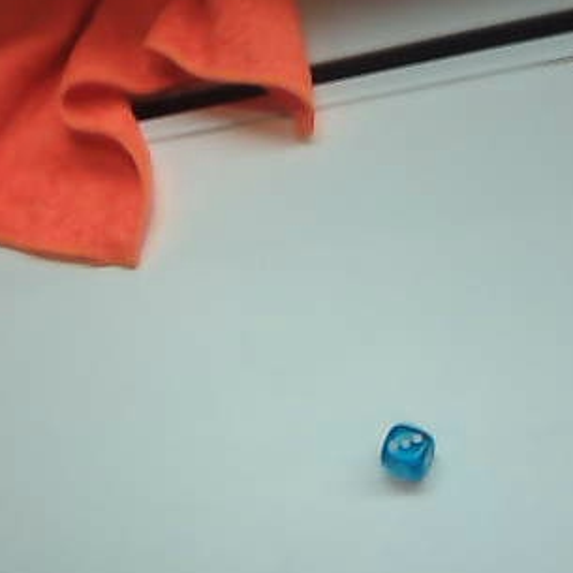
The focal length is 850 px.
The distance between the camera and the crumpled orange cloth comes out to thirty-five centimetres.
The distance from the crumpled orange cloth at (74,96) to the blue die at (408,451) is twenty centimetres.
